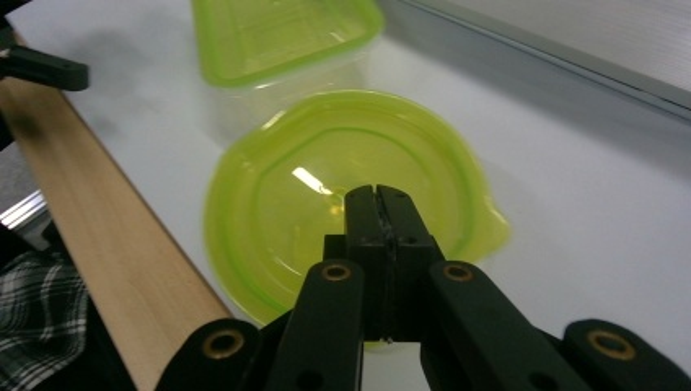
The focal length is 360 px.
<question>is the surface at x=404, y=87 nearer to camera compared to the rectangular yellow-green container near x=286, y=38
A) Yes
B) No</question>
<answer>A</answer>
